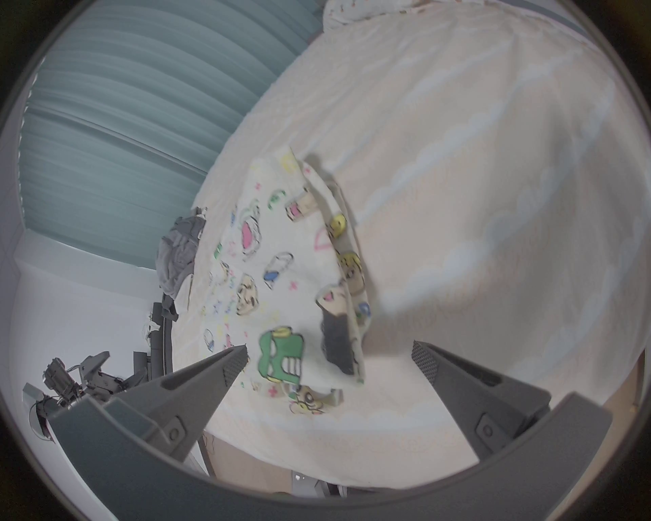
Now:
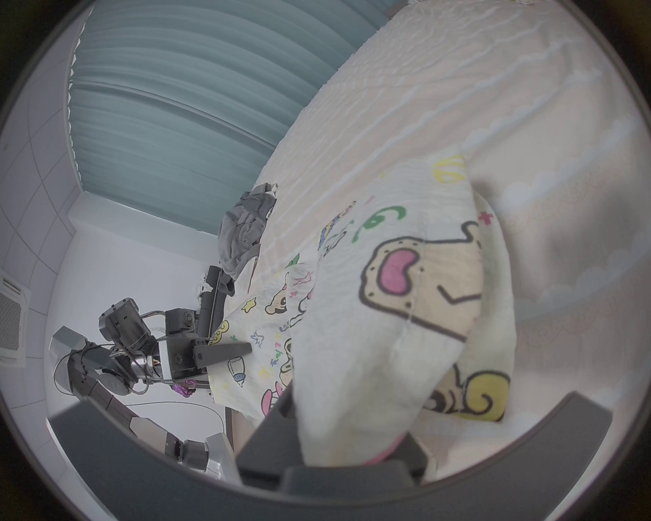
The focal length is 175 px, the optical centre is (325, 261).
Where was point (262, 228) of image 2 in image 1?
[195, 248]
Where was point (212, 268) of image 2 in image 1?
[156, 304]
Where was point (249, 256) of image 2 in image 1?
[185, 274]
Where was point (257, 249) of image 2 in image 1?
[192, 267]
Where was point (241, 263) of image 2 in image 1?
[178, 282]
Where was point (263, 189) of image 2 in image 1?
[194, 213]
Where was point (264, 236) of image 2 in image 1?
[197, 255]
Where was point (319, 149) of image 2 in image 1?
[235, 172]
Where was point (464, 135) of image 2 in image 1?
[306, 144]
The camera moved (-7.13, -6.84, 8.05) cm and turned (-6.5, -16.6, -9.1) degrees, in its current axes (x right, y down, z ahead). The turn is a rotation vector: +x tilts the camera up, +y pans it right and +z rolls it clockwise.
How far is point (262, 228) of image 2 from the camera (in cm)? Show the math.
Same point in image 1: (195, 248)
Lens distortion: too large to triangulate
Depth ≈ 61.8 cm
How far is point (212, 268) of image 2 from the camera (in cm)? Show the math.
Same point in image 1: (156, 304)
Lens distortion: too large to triangulate
Depth ≈ 215.1 cm
